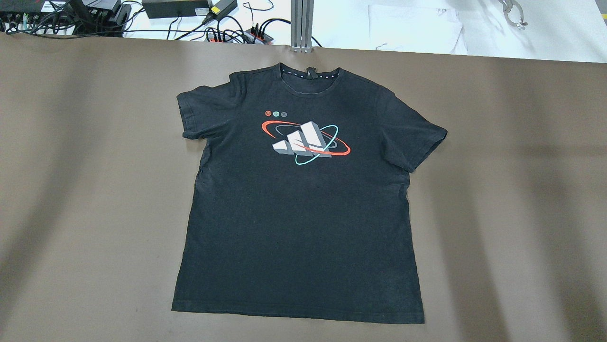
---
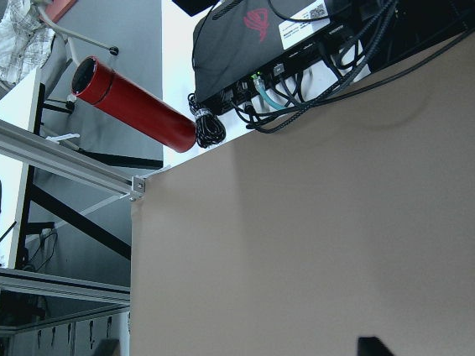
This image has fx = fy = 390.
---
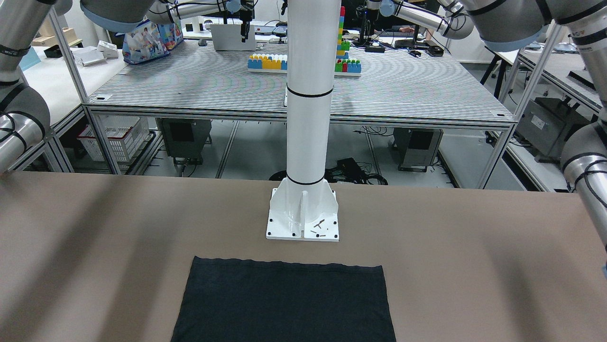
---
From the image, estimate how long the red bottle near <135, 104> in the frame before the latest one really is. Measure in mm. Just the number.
217
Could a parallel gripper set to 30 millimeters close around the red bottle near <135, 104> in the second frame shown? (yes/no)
no
